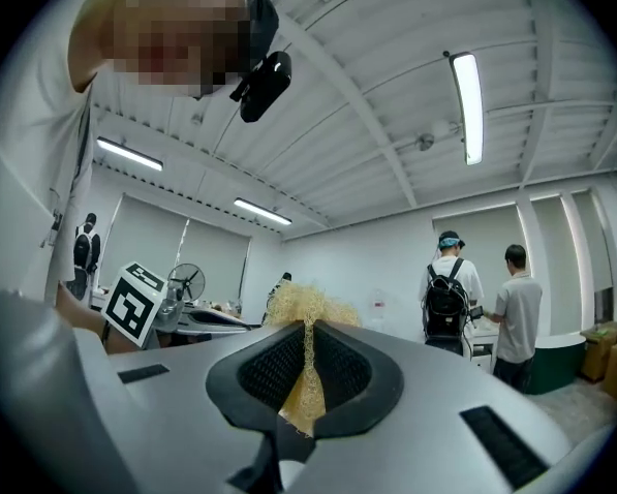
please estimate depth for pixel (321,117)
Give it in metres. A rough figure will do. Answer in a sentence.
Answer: I'd estimate 1.3 m.
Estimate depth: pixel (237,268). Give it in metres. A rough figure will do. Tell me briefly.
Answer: 3.6 m, roughly.
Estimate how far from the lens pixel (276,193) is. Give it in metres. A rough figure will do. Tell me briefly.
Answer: About 2.5 m.
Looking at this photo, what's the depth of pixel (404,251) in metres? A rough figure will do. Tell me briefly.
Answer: Estimated at 2.3 m.
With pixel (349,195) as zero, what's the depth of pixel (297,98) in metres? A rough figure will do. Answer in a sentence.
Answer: My estimate is -1.4 m.
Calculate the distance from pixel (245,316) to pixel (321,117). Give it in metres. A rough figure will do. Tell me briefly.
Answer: ~4.1 m
